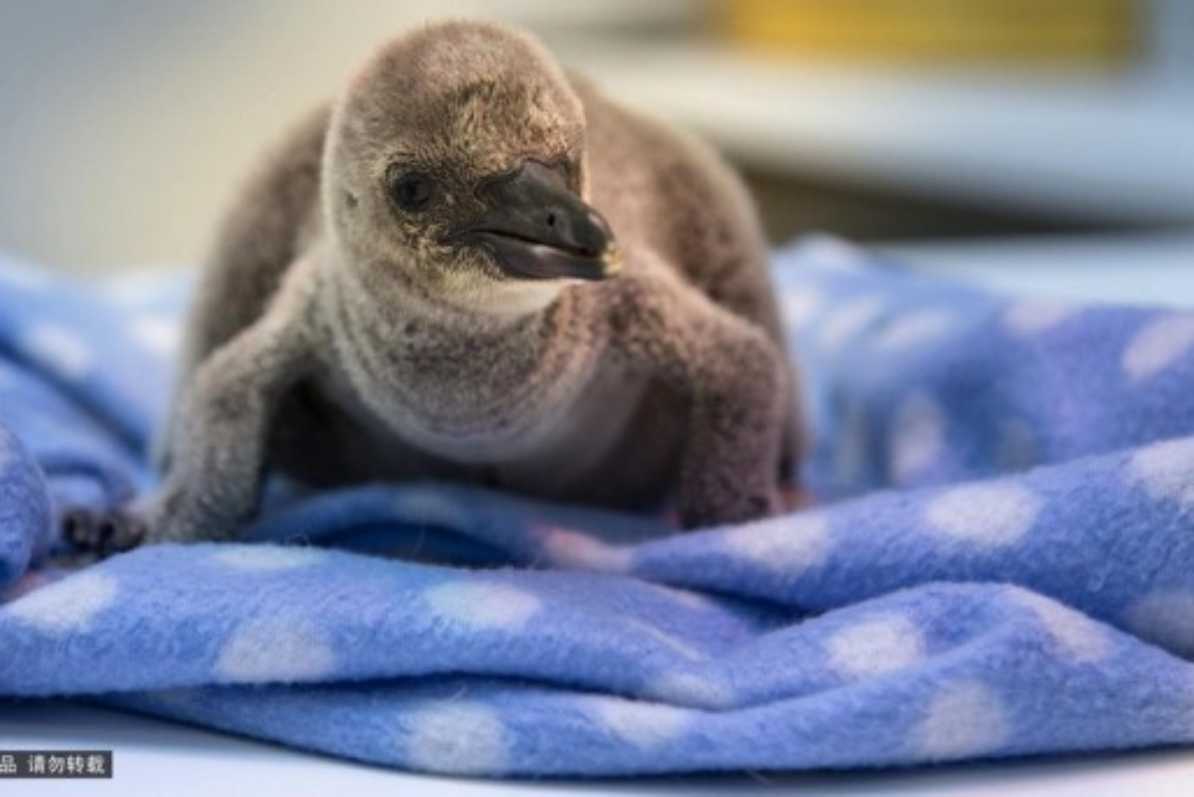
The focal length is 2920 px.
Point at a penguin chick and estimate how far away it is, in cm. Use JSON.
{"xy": [477, 307], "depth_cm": 47.8}
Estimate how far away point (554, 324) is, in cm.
49.6
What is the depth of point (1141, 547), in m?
0.453
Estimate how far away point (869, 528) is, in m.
0.471
